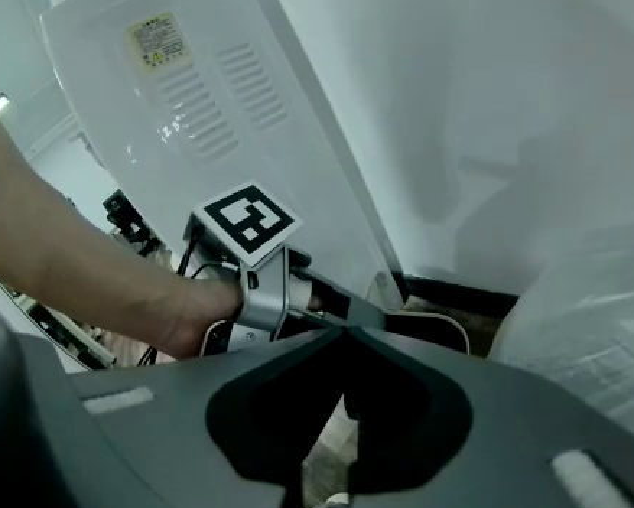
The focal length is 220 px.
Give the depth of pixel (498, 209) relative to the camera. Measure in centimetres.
23.6 centimetres.

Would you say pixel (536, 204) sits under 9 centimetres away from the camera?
No.

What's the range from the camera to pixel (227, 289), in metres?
0.158 metres.

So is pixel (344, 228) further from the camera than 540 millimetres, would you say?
No.

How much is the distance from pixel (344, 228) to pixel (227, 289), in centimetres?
25.8 centimetres.

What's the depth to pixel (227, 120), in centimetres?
23.5 centimetres.

